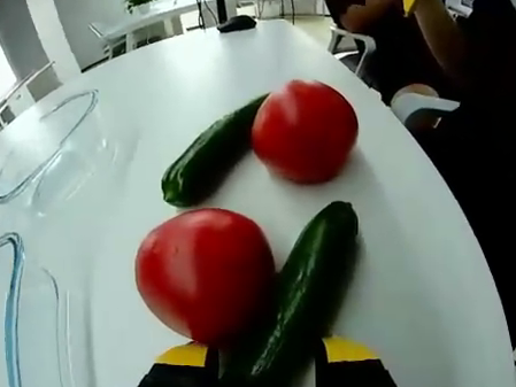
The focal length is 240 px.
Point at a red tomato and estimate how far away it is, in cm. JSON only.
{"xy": [205, 273], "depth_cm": 9.4}
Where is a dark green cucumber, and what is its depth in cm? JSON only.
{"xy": [294, 287], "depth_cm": 11.4}
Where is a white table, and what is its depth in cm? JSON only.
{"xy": [407, 276], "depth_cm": 14.0}
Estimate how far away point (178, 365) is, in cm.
7.8
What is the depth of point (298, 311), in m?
0.108
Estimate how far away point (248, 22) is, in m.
0.442
